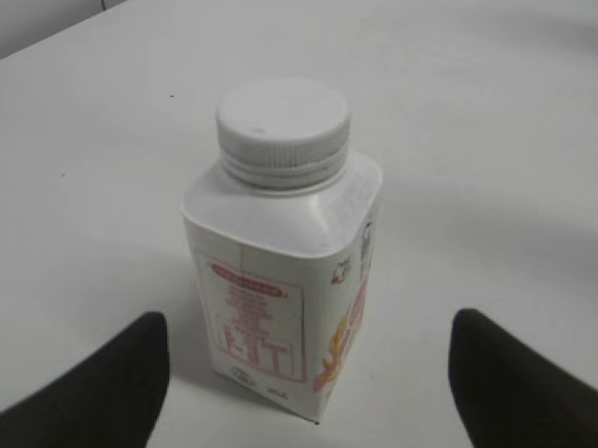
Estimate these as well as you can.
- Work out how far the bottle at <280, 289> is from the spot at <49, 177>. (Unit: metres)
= 0.25
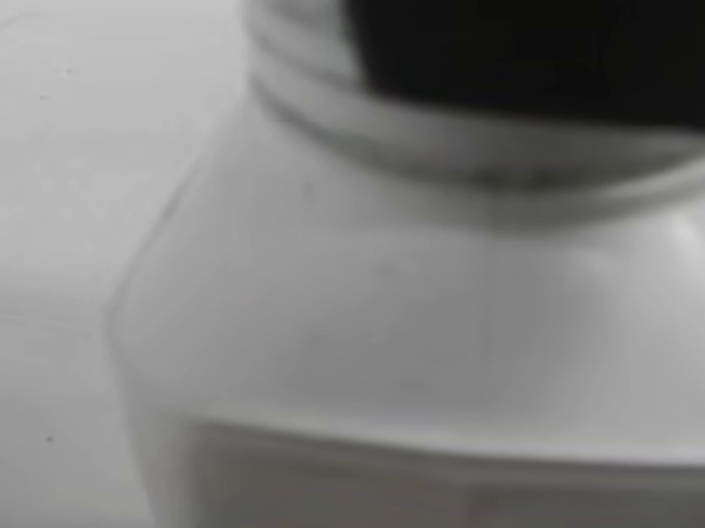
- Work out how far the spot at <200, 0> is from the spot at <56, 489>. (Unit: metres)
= 0.22
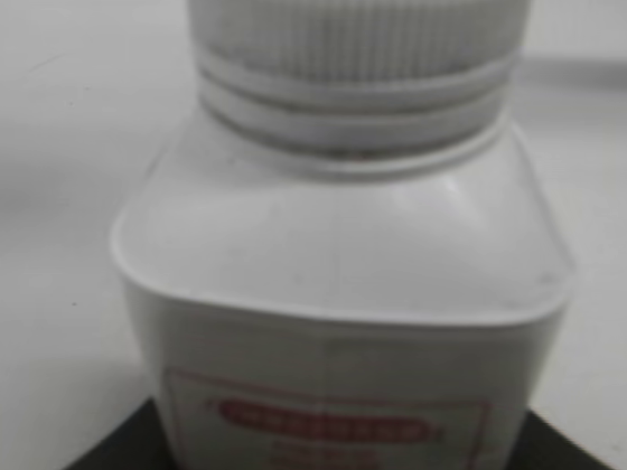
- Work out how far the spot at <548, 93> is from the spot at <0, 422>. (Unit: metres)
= 0.31
